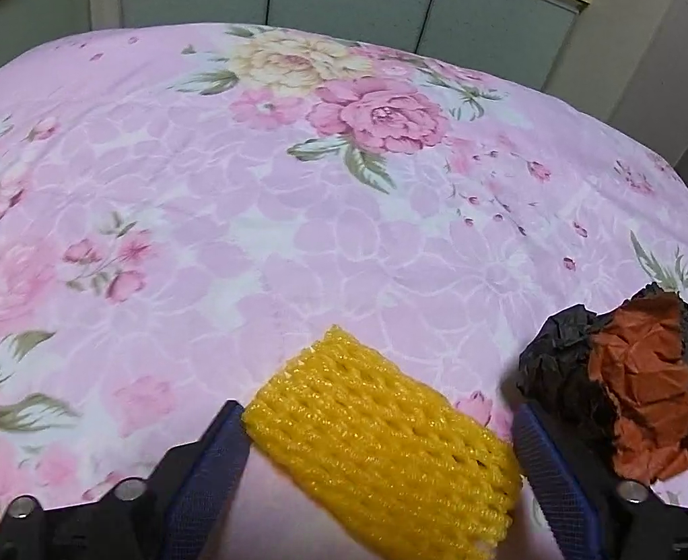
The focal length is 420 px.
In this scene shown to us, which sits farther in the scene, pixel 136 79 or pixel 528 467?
pixel 136 79

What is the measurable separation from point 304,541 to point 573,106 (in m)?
1.070

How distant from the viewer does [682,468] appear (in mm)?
76

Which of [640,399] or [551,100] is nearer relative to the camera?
[640,399]

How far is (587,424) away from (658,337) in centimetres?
3.7

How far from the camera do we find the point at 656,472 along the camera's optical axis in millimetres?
79

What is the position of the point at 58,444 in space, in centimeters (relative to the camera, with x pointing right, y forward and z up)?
(-9.2, 10.1, -5.0)

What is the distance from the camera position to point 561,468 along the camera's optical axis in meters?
0.077

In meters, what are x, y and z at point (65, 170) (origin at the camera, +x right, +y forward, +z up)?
(-0.140, 0.168, 0.056)

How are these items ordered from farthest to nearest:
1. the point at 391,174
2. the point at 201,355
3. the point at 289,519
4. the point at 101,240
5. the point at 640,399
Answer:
the point at 391,174 > the point at 101,240 > the point at 201,355 > the point at 289,519 > the point at 640,399

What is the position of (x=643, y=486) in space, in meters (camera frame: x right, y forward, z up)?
(0.063, 0.063, -0.043)

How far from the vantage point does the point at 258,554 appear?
0.312ft

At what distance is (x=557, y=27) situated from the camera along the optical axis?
2.633ft

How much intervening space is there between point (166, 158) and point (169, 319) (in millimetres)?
90

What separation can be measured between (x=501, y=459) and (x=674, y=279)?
184 millimetres

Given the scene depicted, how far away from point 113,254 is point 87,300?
22 mm

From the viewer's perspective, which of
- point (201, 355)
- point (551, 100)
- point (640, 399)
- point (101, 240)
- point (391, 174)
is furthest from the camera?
point (551, 100)

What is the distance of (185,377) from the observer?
0.124 metres

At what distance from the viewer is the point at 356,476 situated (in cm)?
10.0

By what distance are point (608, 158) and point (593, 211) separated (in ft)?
0.319

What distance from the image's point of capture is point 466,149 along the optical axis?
22.2 cm

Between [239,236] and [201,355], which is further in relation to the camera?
[239,236]

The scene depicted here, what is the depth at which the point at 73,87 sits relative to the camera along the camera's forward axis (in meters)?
0.205
